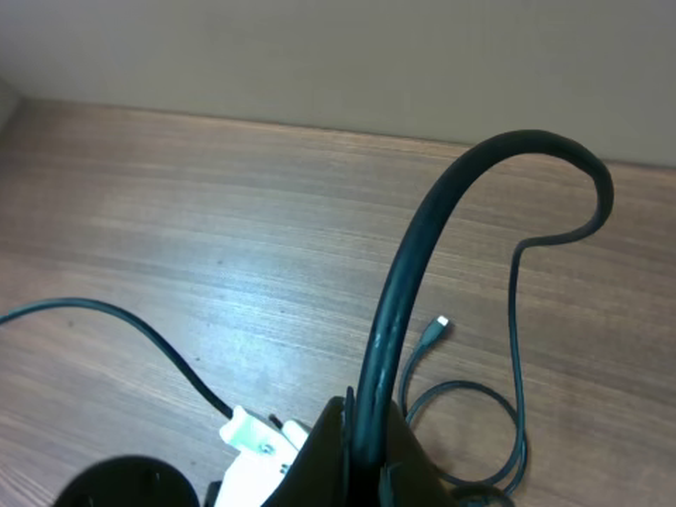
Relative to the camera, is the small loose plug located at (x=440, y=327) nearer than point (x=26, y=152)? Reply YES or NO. YES
